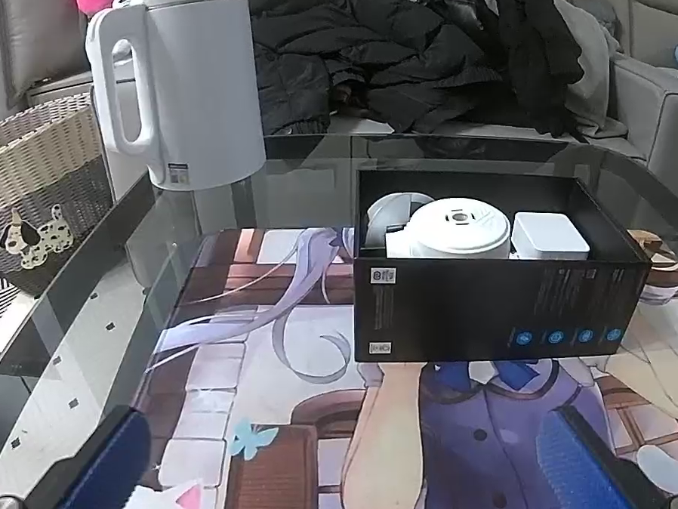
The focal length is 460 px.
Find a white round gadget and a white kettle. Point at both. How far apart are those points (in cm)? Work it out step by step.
White round gadget: pixel (457, 229), depth ≈ 24.2 cm
White kettle: pixel (189, 90), depth ≈ 43.9 cm
Offset in the image plane ≈ 27.8 cm
Depth offset = 43.9 − 24.2 = 19.7 cm
Total distance = √(offset in the image plane² + depth offset²) = √(27.8² + 19.7²) = 34.1 cm
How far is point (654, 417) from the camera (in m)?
0.223
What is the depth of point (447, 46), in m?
0.871
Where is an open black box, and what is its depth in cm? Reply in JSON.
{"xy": [499, 301], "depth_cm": 24.5}
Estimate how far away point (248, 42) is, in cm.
47.2
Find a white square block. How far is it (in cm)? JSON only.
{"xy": [548, 237], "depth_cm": 30.7}
